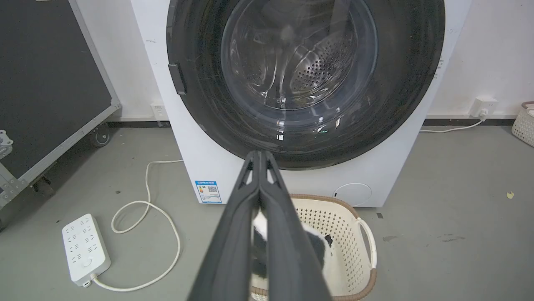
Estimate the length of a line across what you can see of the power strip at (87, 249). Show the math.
True size ≈ 10.7 cm
Opposite edges: (66, 257), (103, 244)
Size in the image = √((103 − 66)² + (257 − 244)²) = 39 px
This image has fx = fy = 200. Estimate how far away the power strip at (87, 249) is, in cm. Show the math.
Distance from the camera = focal length × true size / size in the image = 200 × 10.7 / 39 = 54.9 cm
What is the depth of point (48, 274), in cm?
53.9
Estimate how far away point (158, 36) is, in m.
0.383
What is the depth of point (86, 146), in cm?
104.6
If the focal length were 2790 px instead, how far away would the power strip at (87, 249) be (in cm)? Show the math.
Distance from the camera = focal length × true size / size in the image = 2790 × 10.7 / 39 = 765.5 cm
